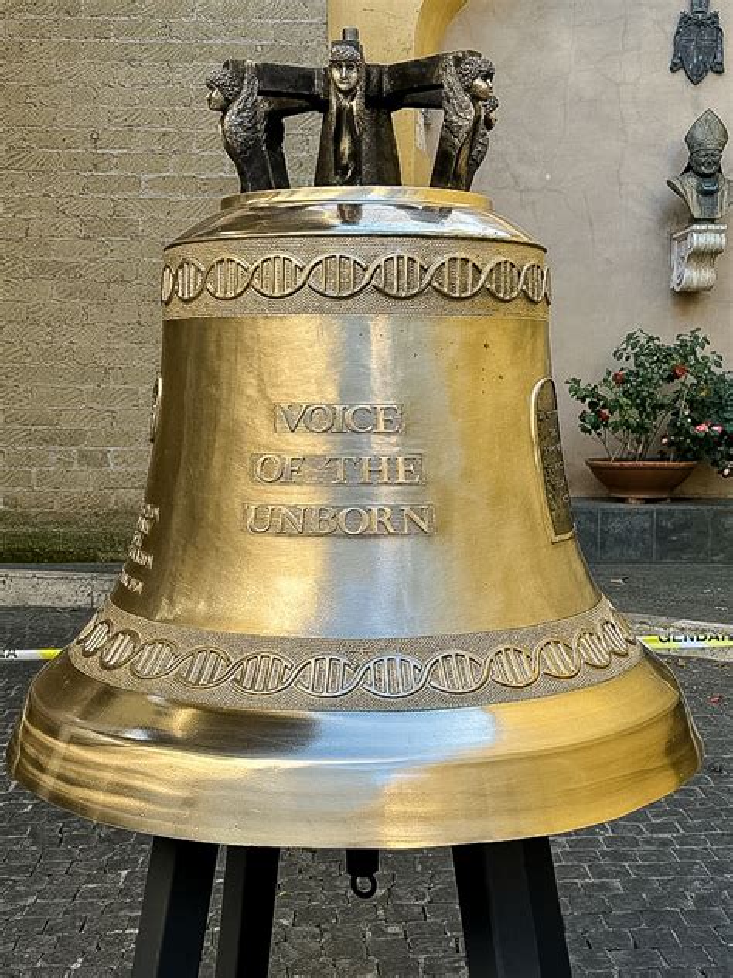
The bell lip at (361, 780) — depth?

approximately 8.3 feet

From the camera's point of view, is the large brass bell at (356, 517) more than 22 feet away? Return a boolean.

false

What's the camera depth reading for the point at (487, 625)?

approximately 9.0 feet

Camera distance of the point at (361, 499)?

approximately 9.1 feet

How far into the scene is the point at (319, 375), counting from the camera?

approximately 9.1 feet

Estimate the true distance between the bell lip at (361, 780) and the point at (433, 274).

approximately 2.6 feet

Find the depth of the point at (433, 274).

approximately 9.0 feet

